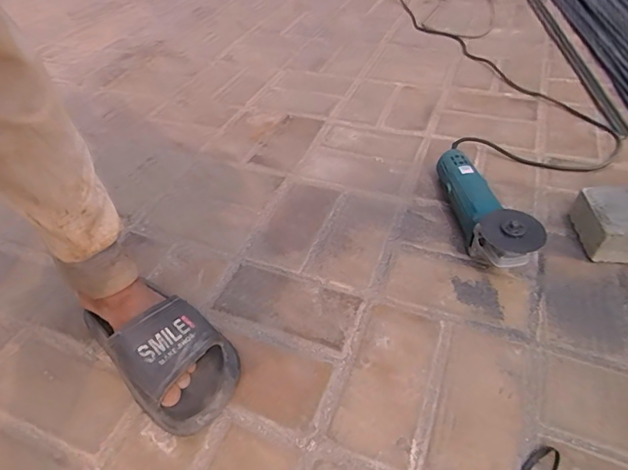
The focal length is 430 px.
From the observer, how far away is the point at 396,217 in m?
0.70

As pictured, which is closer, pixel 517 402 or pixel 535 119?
pixel 517 402

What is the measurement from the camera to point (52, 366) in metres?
0.55

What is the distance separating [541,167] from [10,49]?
2.584 feet

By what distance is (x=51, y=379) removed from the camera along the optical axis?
1.753 ft

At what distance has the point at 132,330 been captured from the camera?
488mm

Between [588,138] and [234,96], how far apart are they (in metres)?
0.77

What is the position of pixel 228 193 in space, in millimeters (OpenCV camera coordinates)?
(-154, -75, 777)

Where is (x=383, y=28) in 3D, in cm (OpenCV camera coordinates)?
(20.3, -60.8, 126.0)

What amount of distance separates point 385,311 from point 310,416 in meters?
0.17

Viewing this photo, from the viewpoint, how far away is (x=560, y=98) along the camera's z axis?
0.97 meters

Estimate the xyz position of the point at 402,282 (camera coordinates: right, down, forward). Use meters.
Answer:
(0.126, 0.068, 0.609)

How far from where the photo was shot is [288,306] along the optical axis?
58.6 cm

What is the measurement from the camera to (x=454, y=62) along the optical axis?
1.10 metres

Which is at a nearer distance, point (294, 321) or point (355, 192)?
point (294, 321)

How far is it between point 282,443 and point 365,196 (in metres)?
0.43

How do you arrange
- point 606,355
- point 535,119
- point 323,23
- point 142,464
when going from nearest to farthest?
point 142,464
point 606,355
point 535,119
point 323,23

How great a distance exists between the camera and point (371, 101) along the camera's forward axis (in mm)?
998

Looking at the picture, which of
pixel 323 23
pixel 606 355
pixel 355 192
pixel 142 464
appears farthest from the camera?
pixel 323 23

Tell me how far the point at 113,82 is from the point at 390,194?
88.1 cm

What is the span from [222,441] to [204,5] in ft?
4.82

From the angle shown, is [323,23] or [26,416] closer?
[26,416]

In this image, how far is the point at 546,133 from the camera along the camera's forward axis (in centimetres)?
85.5
